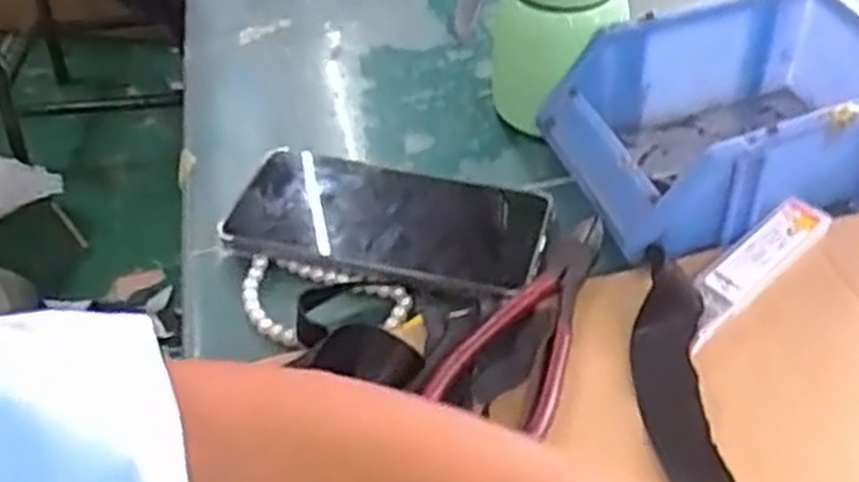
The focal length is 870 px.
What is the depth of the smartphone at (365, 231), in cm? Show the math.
Edges: (239, 196), (544, 249)
Real size across the view ≈ 16.0 cm
Apparent size = √((544 - 239)² + (249 - 196)²) = 310 px
Distance from the camera = focal length · real size / apparent size = 870 · 16.0 / 310 = 44.9 cm
